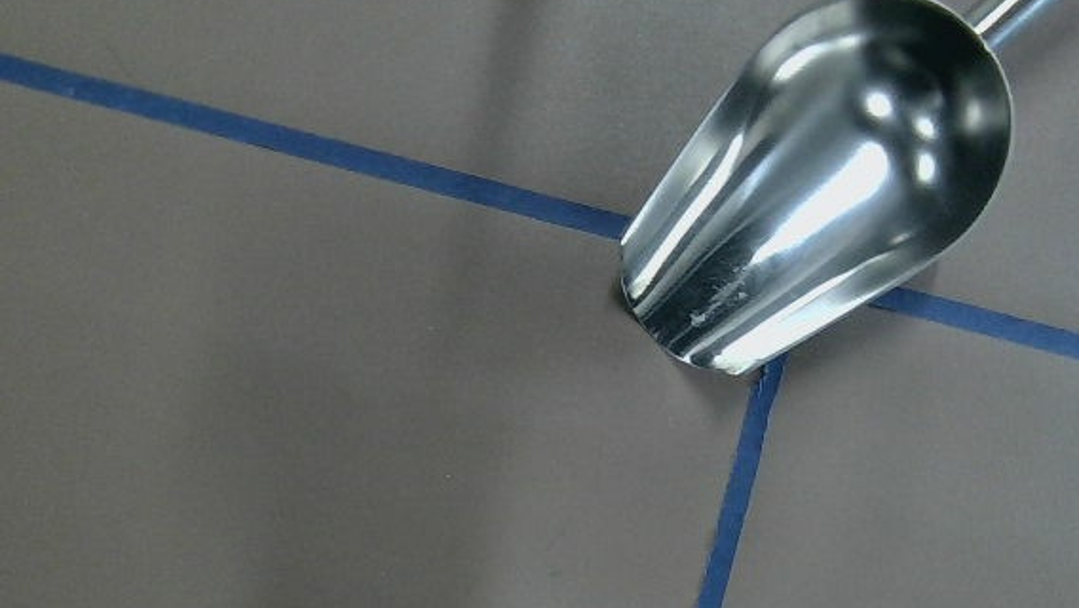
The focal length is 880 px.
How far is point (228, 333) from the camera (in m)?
0.344
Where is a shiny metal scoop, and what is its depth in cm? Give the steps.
Location: (850, 154)
Edges: (757, 53), (949, 245)
Apparent size = √((949 - 757)² + (245 - 53)²) = 272 px
Actual size ≈ 9.7 cm
Distance = focal length × actual size / apparent size = 880 × 9.7 / 272 = 31.4 cm
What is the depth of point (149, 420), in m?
0.344
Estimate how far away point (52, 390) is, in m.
0.343
